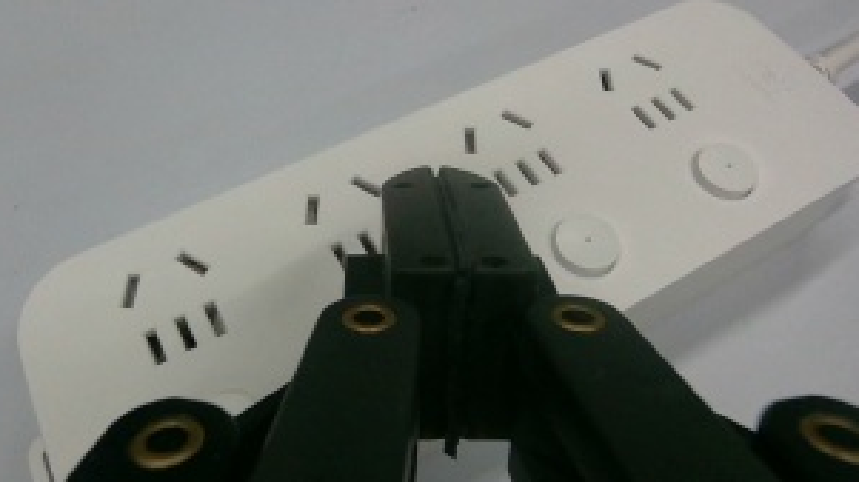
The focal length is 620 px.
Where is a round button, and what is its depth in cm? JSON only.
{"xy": [586, 243], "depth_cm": 13.6}
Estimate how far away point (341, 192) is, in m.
0.143
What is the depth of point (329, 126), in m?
0.191
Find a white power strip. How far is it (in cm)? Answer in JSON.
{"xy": [669, 144], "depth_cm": 15.2}
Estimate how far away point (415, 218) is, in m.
0.100
